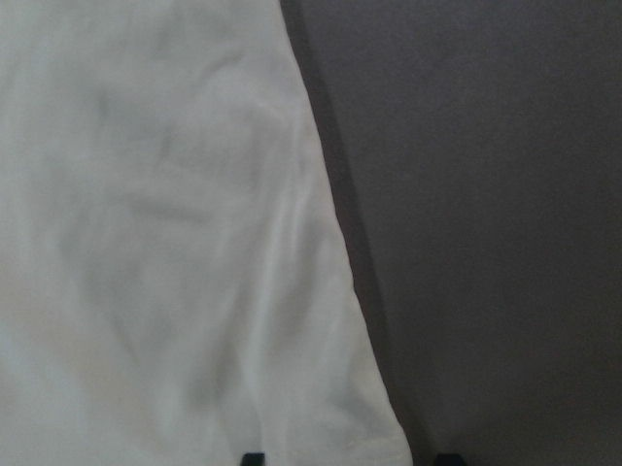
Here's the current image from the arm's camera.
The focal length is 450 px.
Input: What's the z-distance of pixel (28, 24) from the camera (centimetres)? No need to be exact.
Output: 16 centimetres or so.
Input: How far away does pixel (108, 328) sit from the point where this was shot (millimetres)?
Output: Approximately 164 millimetres.
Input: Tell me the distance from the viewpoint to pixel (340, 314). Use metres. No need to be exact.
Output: Looks like 0.15 metres.
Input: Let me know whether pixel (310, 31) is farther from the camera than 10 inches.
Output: No.
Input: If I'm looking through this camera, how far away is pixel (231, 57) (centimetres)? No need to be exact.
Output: Its depth is about 15 centimetres.
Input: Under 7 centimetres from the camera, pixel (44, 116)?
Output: No.
